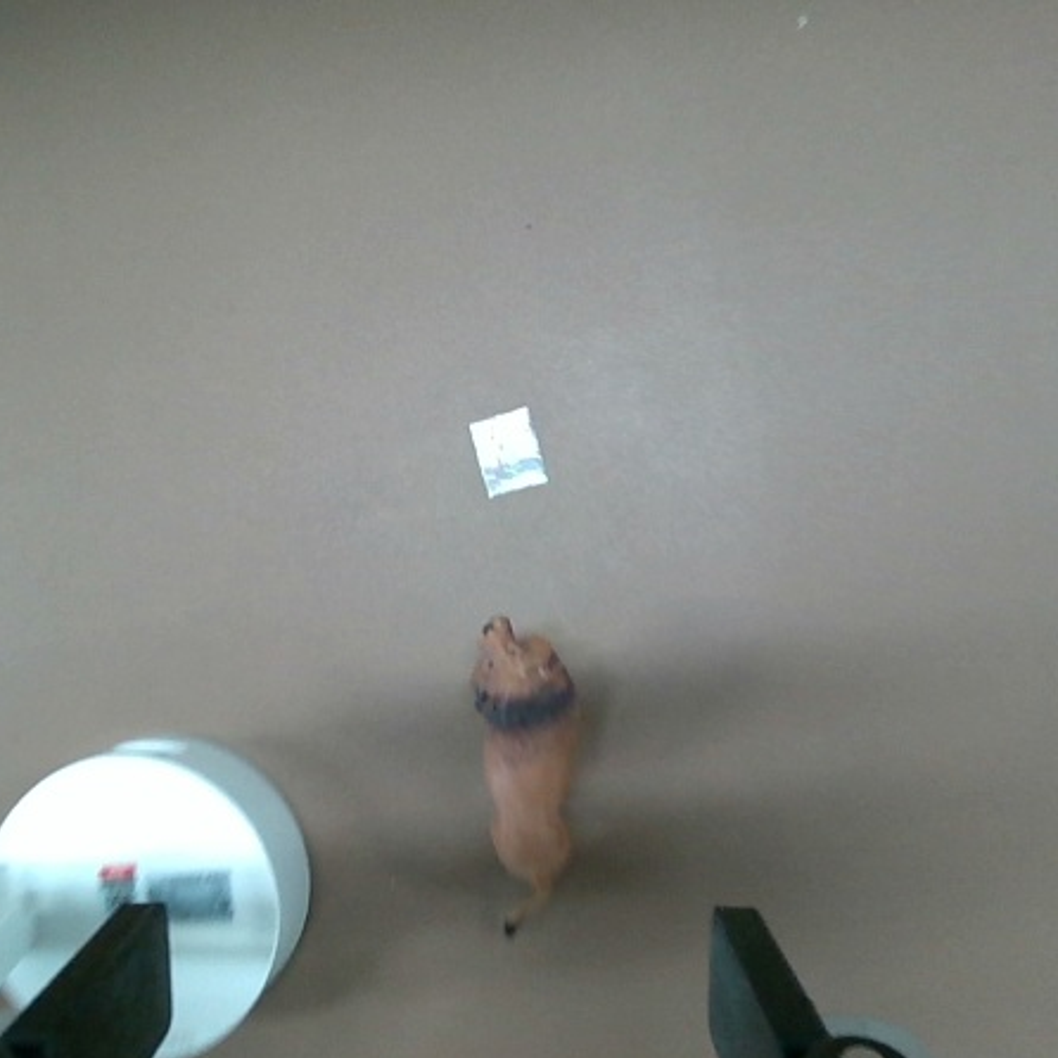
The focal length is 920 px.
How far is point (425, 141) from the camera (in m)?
0.355
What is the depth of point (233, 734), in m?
0.372
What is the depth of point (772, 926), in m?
0.355
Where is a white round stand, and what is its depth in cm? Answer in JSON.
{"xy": [164, 881], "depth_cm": 34.5}
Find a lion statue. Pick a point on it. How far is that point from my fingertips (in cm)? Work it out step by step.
Where the fingertips would meet: pixel (443, 927), depth ≈ 16.4 cm
Lion statue: pixel (523, 760), depth ≈ 30.6 cm
Forward = object depth - fingertip depth = 30.6 - 16.4 = 14.2 cm
Right of the fingertips ≈ 1.8 cm
Down from the fingertips ≈ -0.2 cm
Total distance = sqrt(forward^2 + right^2 + down^2) = sqrt(14.2^2 + 1.8^2 + (-0.2)^2) = 14.3 cm
